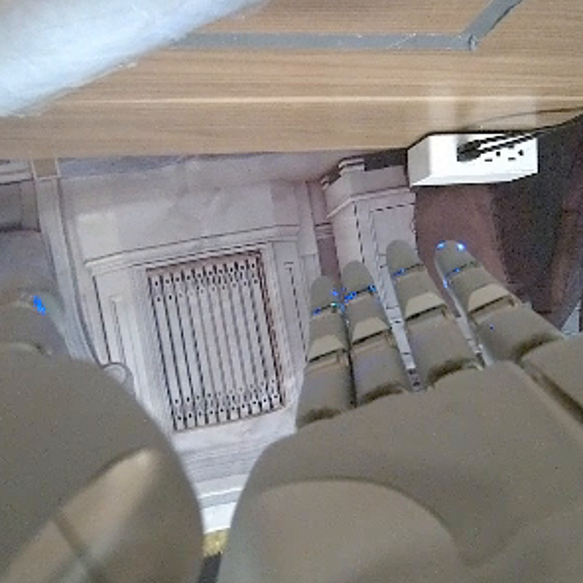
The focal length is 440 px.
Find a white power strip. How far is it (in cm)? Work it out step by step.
Location: (503, 166)
Edges: (407, 161), (535, 155)
Apparent size = sqrt((535 - 407)^2 + (161 - 155)^2) = 128 px
True size: about 15.3 cm
Depth = focal length * true size / apparent size = 440 * 15.3 / 128 = 52.6 cm
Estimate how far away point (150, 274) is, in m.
0.526
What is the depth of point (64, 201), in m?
0.503
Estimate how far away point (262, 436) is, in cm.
54.6
